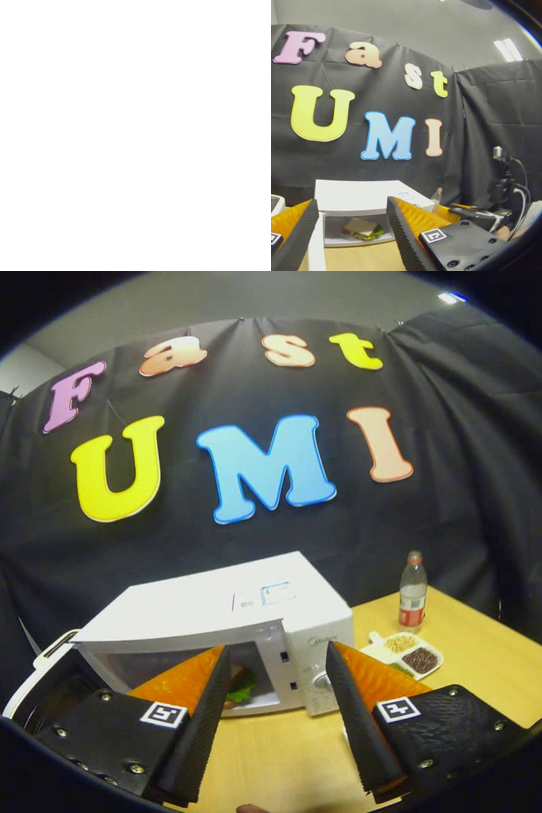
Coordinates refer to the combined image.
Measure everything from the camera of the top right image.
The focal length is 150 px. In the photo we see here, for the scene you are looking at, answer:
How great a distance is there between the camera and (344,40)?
75.7 centimetres

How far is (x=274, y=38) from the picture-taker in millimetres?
425

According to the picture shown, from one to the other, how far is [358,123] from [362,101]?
0.16 m

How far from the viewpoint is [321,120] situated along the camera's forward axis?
656mm

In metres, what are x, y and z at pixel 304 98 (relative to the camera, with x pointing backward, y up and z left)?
(-0.586, 0.230, 0.509)

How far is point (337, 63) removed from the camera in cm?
72.1

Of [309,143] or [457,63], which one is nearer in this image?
[309,143]

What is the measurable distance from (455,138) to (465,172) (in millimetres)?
349

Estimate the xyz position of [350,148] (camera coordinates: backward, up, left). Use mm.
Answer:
(-742, -82, 304)

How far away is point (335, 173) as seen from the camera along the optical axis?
68.4 cm

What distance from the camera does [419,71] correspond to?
1.12 metres

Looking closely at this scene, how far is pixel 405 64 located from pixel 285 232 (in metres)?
1.23

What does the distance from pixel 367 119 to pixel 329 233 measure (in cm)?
70.4

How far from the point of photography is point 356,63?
2.620 ft

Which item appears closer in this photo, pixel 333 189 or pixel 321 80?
pixel 333 189

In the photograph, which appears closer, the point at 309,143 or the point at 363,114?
the point at 309,143

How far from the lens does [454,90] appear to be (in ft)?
4.48
